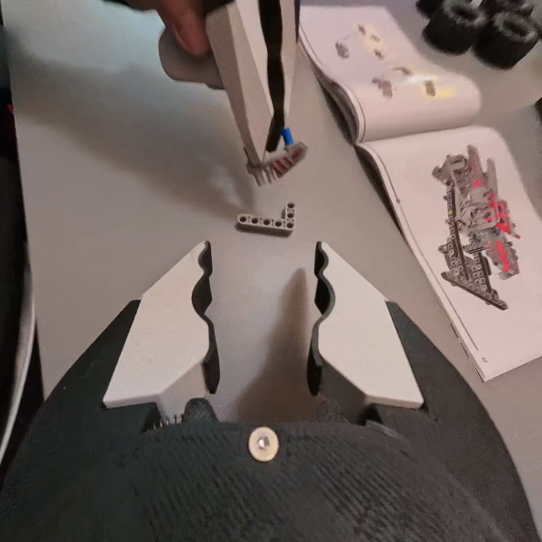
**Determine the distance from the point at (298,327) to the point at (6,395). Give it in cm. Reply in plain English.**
Somewhere around 19.5 cm.

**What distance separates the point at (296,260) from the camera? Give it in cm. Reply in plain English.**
The depth is 17.4 cm.

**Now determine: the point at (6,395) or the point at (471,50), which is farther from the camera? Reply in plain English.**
The point at (471,50) lies farther out.

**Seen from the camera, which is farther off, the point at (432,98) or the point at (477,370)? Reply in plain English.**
It would be the point at (432,98).

